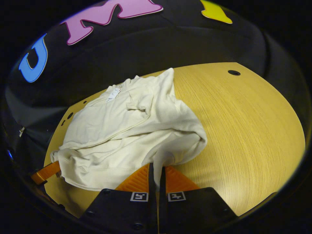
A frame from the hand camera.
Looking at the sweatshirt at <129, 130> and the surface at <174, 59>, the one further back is the surface at <174, 59>.
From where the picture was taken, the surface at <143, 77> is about 44.7 centimetres away.
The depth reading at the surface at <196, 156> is 16.1 centimetres.
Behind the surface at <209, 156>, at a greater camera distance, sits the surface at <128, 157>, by 2.6 centimetres.
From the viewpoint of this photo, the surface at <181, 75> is 37.6 centimetres away.
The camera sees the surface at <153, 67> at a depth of 41.8 centimetres.
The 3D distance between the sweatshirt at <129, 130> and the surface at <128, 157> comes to 7.4 centimetres.
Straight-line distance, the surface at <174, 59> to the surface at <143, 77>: 16.6 centimetres.
